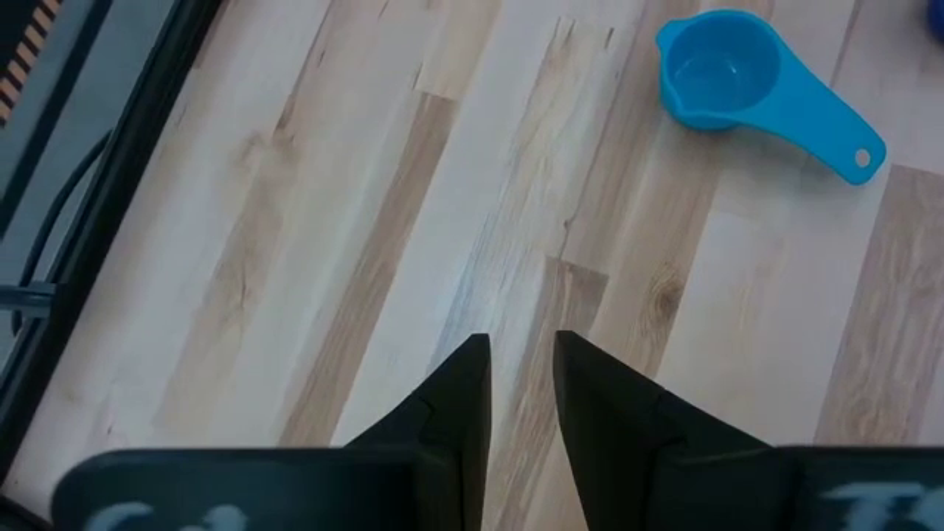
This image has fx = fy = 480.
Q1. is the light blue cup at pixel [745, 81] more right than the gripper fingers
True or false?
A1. true

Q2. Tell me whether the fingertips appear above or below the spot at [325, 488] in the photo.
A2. above

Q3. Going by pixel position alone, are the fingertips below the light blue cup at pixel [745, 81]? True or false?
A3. true

